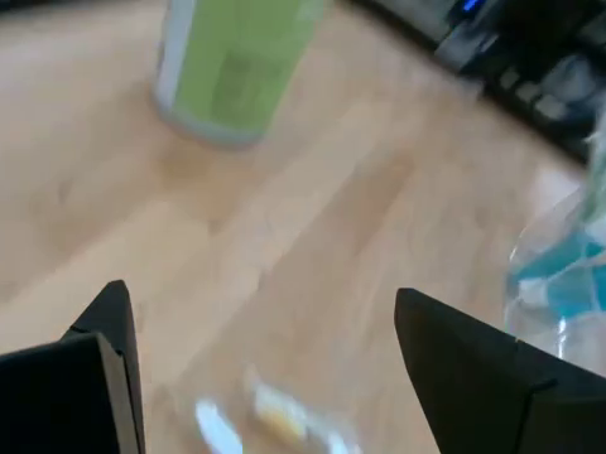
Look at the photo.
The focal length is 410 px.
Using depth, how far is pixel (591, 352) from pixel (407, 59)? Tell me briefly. About 0.467 m apart.
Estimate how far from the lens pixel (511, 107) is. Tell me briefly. 0.683 m or so.
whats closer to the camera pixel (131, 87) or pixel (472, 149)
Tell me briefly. Should be pixel (131, 87).
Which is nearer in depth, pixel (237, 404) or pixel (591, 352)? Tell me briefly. Should be pixel (237, 404).
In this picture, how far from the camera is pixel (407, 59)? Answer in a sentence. Pixel (407, 59) sits about 0.647 m away.
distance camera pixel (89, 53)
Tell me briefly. Roughly 0.346 m.
